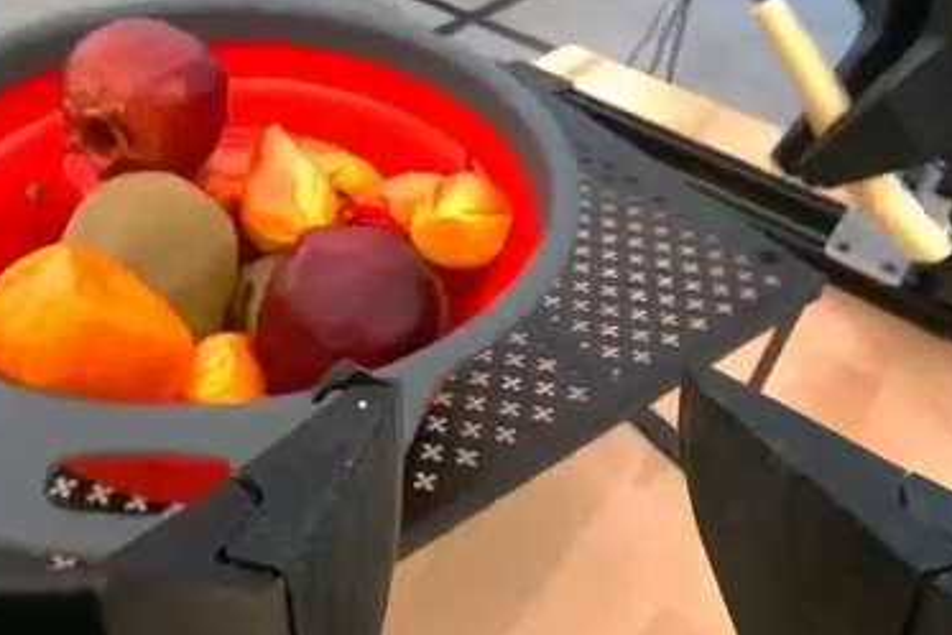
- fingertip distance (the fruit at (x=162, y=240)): 5.2 inches
